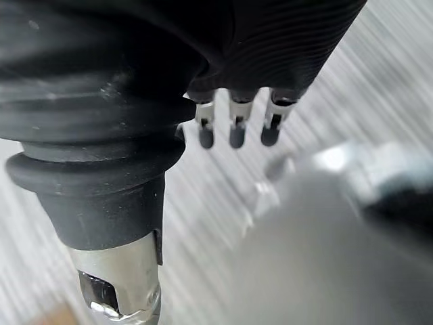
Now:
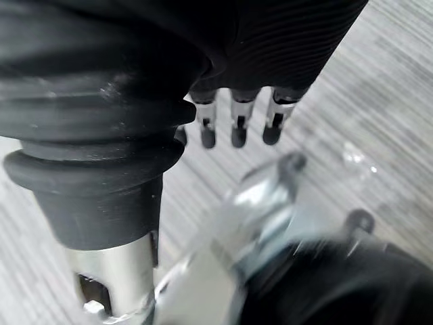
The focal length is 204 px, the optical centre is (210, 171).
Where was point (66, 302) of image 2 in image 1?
hidden
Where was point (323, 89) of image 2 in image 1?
[353, 70]
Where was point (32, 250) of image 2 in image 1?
hidden
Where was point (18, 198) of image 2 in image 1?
hidden
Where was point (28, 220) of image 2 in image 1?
hidden
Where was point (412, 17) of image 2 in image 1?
out of view
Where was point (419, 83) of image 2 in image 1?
out of view
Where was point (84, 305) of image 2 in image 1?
on the gripper
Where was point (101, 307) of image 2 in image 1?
on the gripper
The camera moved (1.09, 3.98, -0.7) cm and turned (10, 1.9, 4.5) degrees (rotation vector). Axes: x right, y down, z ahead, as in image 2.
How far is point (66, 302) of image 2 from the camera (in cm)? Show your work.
In image 1: hidden, so can't triangulate
Depth ≈ 72.1 cm
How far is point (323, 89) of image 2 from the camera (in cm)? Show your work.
In image 1: (353, 70)
Lens distortion: small
Corrected for the turn = (353, 70) rotated by (-10, -1.9, -4.5) degrees = (328, 103)
Disparity in y = 103 − 89 = 14 px
Pixels from centre = 103 − 171 = -68 px
Depth = (focal length × move down − pixels from centre × move ahead) / disparity = (204 × 3.98 − (-68) × (-0.7)) / 14 = (811.92 − 47.6) / 14 = 764.32 / 14 = 54.6 cm
